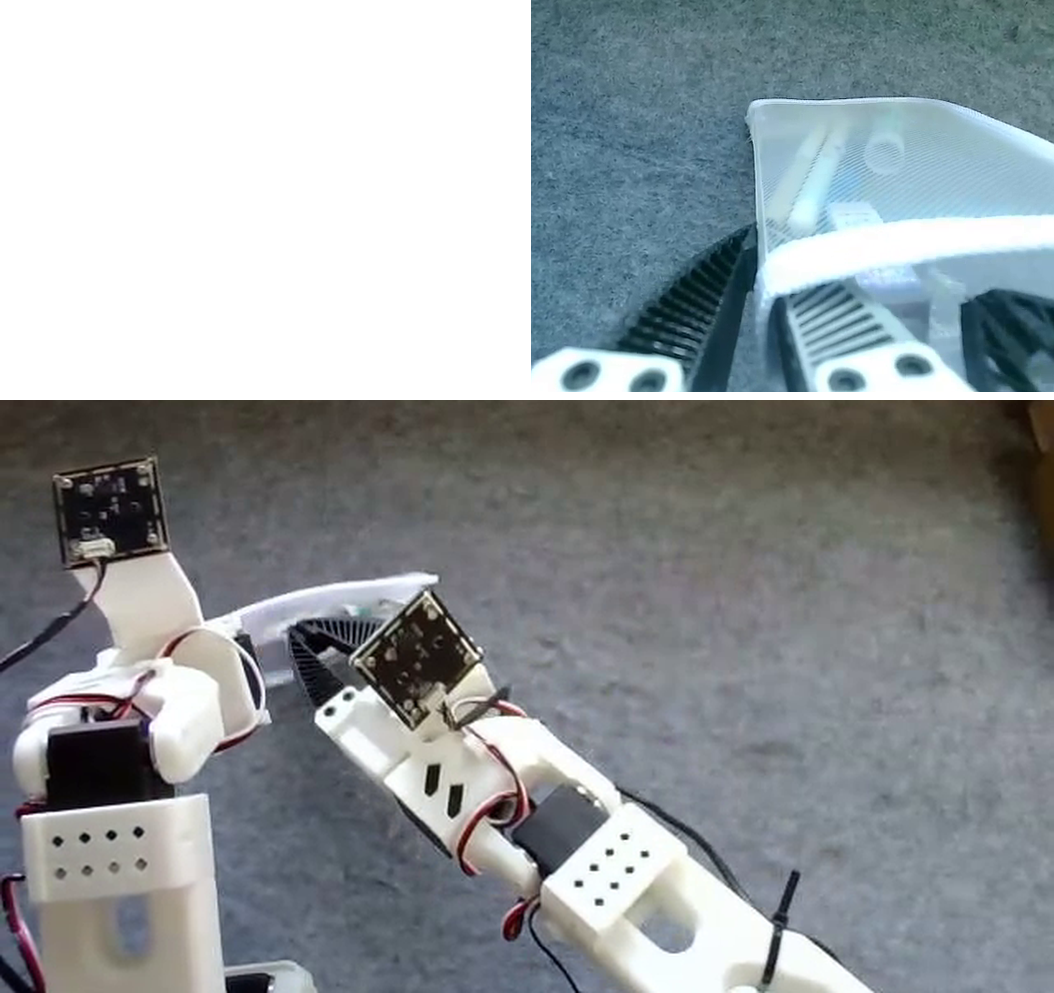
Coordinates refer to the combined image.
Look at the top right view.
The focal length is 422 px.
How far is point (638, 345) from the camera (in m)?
0.09
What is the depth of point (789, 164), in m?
0.26
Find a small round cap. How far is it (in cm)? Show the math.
Pixel: (883, 150)
Opposite edges: (864, 154), (903, 154)
Apparent size = 903 − 864 = 39 px
Physical size ≈ 2.5 cm
Depth = focal length × physical size / apparent size = 422 × 2.5 / 39 = 27.1 cm
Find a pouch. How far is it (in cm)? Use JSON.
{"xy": [912, 175], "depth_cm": 25.9}
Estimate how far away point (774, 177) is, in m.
0.26
